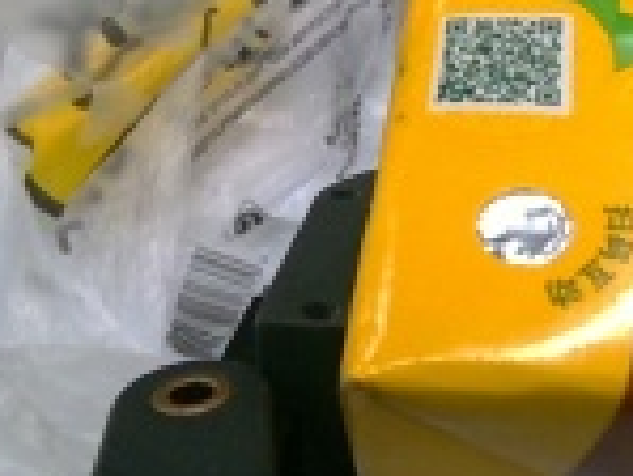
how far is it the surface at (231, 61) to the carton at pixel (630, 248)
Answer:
approximately 10.3 inches
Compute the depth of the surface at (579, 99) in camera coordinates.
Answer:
approximately 2.8 inches
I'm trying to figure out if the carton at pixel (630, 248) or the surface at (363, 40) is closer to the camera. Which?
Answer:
the carton at pixel (630, 248)
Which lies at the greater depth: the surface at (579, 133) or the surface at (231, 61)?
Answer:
the surface at (231, 61)
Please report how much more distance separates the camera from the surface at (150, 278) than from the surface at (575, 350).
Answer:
approximately 9.0 inches
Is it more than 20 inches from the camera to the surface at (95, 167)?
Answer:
no
